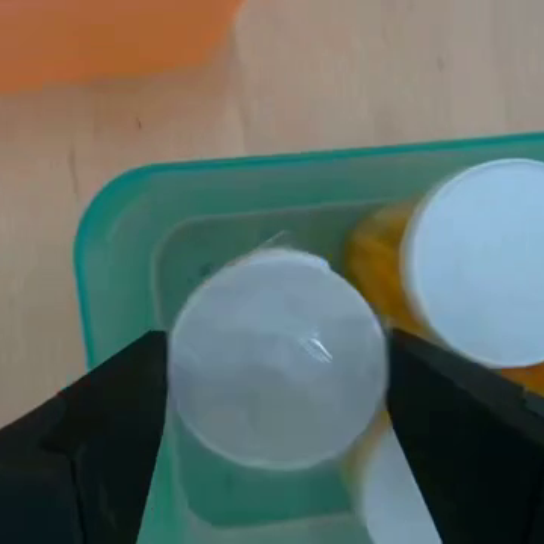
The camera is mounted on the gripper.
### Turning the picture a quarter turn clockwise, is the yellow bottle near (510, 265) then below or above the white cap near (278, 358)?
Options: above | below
below

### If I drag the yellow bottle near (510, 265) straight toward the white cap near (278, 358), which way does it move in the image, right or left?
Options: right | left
left

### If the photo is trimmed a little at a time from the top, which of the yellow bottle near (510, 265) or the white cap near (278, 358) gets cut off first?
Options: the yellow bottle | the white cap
the yellow bottle

